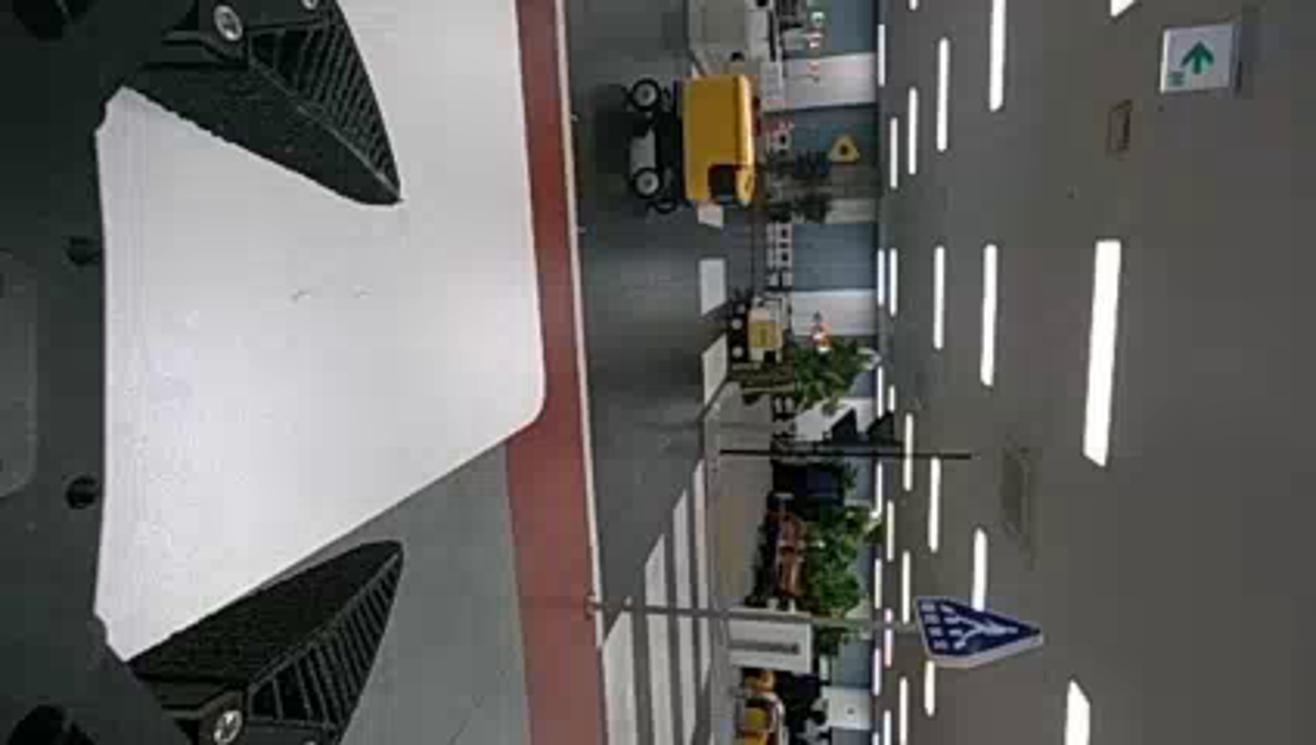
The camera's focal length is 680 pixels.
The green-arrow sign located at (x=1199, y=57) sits 2.5 m from the camera.
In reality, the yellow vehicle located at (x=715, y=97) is 0.4 m wide.
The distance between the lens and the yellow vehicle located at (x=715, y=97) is 4.0 m.
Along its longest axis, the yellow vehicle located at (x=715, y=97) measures 0.7 m.
